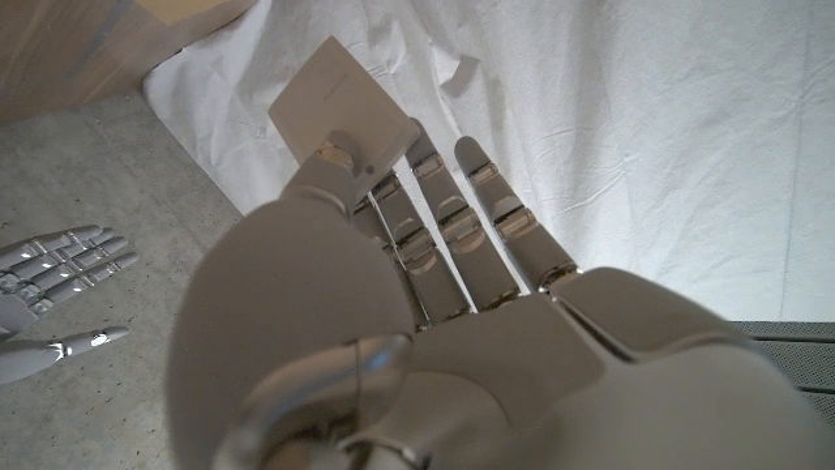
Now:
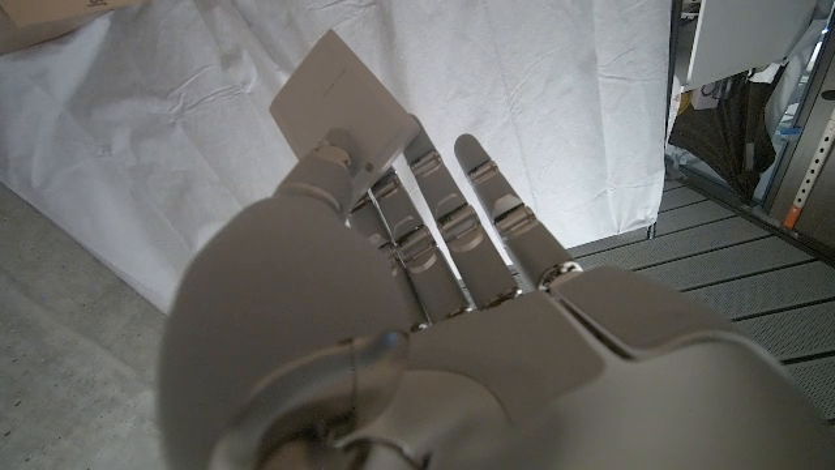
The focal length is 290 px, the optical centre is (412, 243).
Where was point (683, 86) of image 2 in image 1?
out of view
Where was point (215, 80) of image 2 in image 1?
[361, 59]
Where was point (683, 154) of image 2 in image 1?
out of view
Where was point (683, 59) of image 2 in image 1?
out of view
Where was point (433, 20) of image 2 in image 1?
out of view
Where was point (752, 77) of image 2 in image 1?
out of view
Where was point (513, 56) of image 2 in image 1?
out of view
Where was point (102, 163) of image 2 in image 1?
[259, 144]
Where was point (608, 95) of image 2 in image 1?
out of view
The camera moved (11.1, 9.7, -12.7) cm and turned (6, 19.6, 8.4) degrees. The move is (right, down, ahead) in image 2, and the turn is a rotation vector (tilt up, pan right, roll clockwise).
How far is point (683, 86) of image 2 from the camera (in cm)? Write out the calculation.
In image 1: out of view, so can't triangulate
Estimated depth: about 143.8 cm
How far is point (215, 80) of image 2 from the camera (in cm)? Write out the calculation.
In image 1: (361, 59)
Lens distortion: small, but non-square pixels can throw off triangulation
Estimated depth: about 67.4 cm
